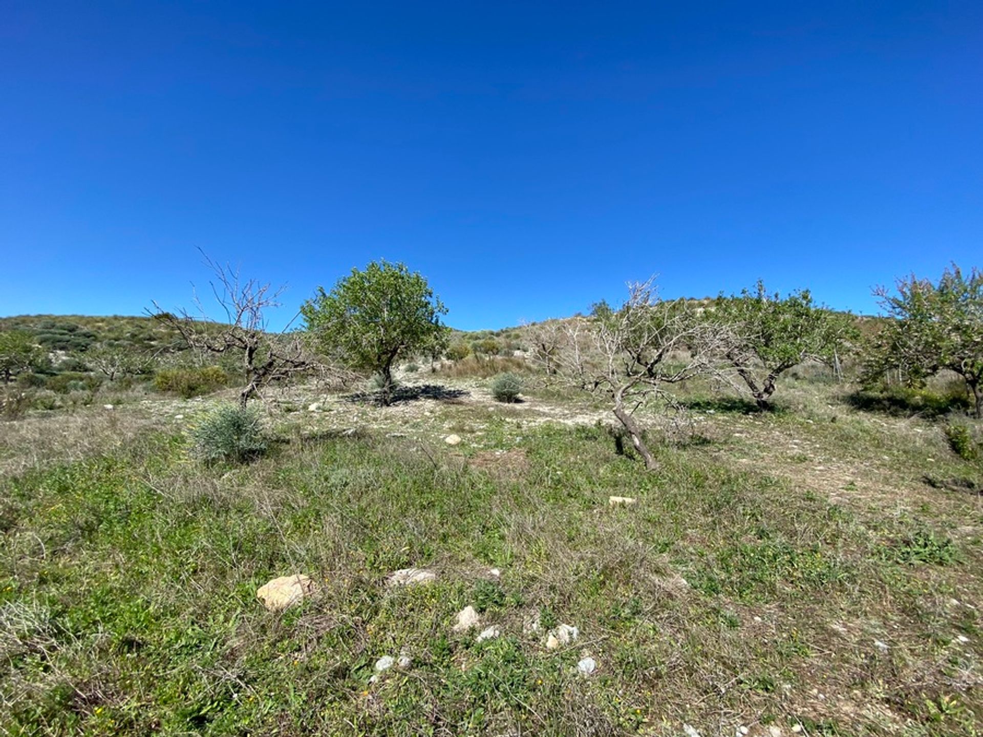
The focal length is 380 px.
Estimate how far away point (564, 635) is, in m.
3.115
